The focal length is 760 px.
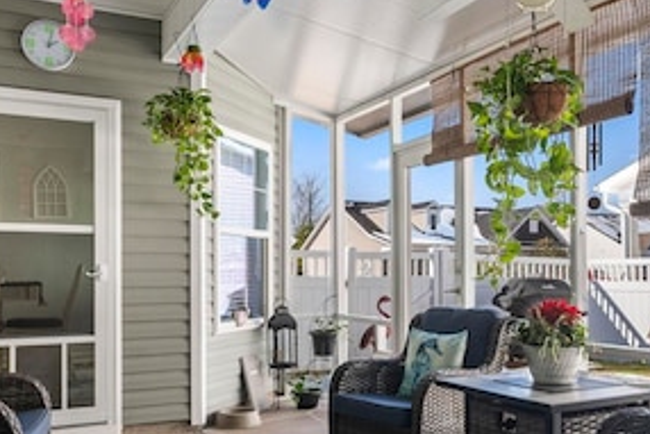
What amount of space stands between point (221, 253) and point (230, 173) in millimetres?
648

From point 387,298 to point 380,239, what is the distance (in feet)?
6.85

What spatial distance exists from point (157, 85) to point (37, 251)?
1.41 metres

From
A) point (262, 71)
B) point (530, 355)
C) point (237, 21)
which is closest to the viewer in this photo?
point (530, 355)

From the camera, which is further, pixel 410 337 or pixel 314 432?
pixel 314 432

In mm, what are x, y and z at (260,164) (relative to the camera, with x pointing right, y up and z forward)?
(-518, 419, 6496)

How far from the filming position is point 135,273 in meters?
5.47

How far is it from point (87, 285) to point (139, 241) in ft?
1.49

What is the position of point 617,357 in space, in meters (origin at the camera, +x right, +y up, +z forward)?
(1.47, -0.71, 3.63)

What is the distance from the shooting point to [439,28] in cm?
448

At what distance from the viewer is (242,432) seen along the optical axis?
5220 millimetres

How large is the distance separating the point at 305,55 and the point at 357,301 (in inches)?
89.5

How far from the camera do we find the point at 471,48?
466 cm

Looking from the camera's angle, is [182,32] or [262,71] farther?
[262,71]

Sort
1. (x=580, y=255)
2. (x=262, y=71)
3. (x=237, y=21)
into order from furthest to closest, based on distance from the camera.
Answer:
(x=262, y=71), (x=237, y=21), (x=580, y=255)

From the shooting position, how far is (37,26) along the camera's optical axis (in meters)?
5.26

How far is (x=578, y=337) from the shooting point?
3.01m

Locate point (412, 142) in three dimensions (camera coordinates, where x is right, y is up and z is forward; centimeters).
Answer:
(66, 54, 563)

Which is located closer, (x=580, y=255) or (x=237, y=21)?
(x=580, y=255)

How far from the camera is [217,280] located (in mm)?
5826

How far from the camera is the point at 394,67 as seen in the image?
5301mm

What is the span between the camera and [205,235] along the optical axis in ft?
18.7

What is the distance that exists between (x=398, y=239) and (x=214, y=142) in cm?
152
